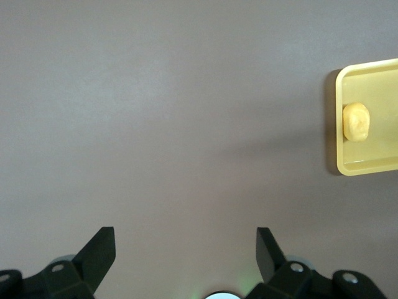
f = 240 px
At its longest, the potato seen at 356,121 measures roughly 9 cm.
The camera sees the potato seen at 356,121 at a depth of 55 cm.
